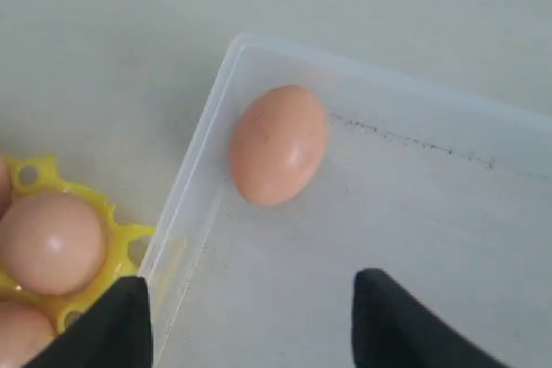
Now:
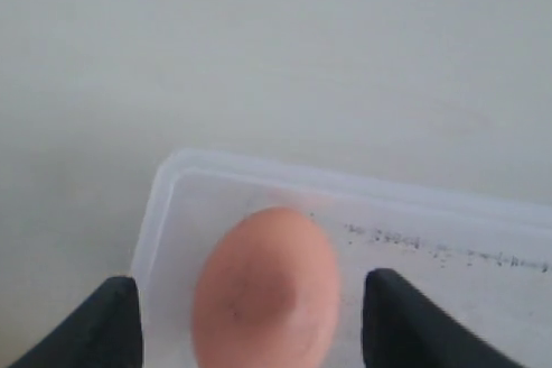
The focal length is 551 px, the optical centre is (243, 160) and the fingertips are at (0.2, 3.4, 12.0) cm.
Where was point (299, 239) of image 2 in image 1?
[308, 104]
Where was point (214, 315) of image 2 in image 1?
[248, 139]
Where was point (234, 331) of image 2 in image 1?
[260, 149]
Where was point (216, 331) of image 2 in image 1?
[248, 149]
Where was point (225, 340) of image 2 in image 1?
[253, 154]
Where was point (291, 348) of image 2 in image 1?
[293, 165]
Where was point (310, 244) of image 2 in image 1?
[315, 105]
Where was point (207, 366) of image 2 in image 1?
[236, 172]
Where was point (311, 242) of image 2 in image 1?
[316, 104]
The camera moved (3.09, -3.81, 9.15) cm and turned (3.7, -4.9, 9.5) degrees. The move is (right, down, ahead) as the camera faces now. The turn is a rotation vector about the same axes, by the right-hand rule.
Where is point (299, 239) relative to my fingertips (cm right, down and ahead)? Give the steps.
Match in image 1: (308, 104)
Lens distortion: small
Without the rotation = (308, 104) rotated by (-3.7, 4.9, -9.5) degrees = (348, 125)
Disparity in y = 125 - 239 = -114 px
Pixels from centre = 125 - 160 = -35 px
Depth = (focal length · move down - pixels from centre · move ahead) / disparity = (551 · (-3.81) - (-35) · 9.15) / (-114) = (-2099.31 - (-320.25)) / (-114) = -1779.06 / (-114) = 15.6 cm
Right of the camera = (x - centre x) · depth / focal length = (299 - 243) · 15.6 / 551 = 1.6 cm
Down from the camera = (y - centre y) · depth / focal length = (239 - 160) · 15.6 / 551 = 2.2 cm
Offset = (right, down, depth) - fingertips = (1.6, 2.2, 15.6) - (0.2, 3.4, 12.0) = (1.4, -1.2, 3.6) cm
Would closing now pinch that exact spot? no
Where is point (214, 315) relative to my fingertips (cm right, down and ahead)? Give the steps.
Match in image 1: (248, 139)
Lens distortion: small
Without the rotation = (248, 139) rotated by (-3.7, 4.9, -9.5) degrees = (294, 170)
Disparity in y = 170 - 315 = -145 px
Pixels from centre = 170 - 160 = 10 px
Depth = (focal length · move down - pixels from centre · move ahead) / disparity = (551 · (-3.81) - 10 · 9.15) / (-145) = (-2099.31 - 91.5) / (-145) = -2190.81 / (-145) = 15.1 cm
Right of the camera = (x - centre x) · depth / focal length = (214 - 243) · 15.1 / 551 = -0.8 cm
Down from the camera = (y - centre y) · depth / focal length = (315 - 160) · 15.1 / 551 = 4.2 cm
Offset = (right, down, depth) - fingertips = (-0.8, 4.2, 15.1) - (0.2, 3.4, 12.0) = (-1.0, 0.8, 3.1) cm
Would closing now pinch that exact spot? no
